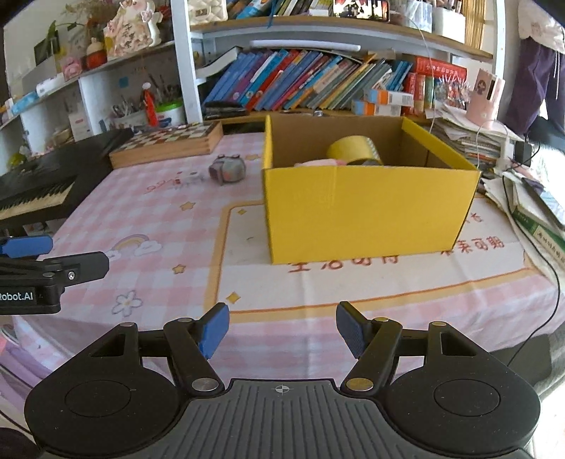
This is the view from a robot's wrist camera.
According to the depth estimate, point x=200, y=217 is 15 in from the camera.
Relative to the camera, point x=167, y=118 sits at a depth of 27 in.
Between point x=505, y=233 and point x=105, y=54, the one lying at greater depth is point x=105, y=54.
